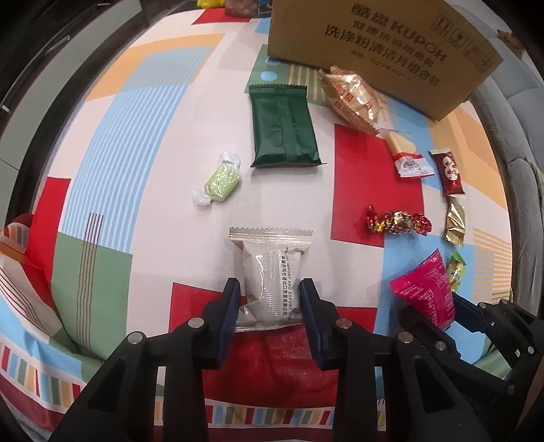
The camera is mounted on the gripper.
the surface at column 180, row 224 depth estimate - 13.8 centimeters
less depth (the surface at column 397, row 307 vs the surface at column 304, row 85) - the surface at column 397, row 307
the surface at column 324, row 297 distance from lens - 13.7 centimeters
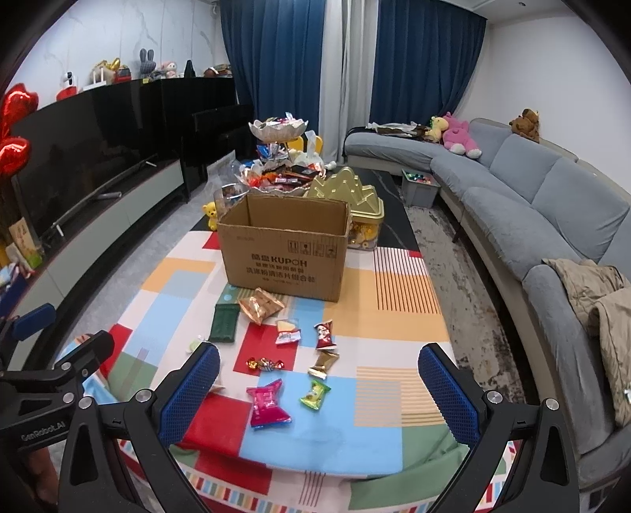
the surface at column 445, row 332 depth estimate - 42.4 centimeters
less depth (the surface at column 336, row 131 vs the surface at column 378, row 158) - the surface at column 378, row 158
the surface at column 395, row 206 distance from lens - 83.0 centimeters
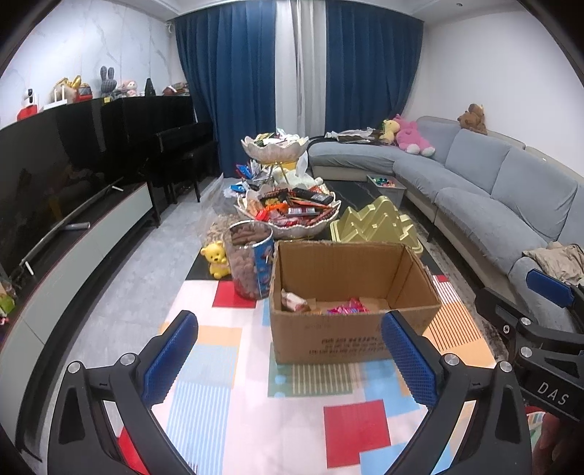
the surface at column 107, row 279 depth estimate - 105.5 centimeters
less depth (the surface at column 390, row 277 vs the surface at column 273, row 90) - the surface at column 390, row 277
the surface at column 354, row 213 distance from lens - 44.8 centimeters
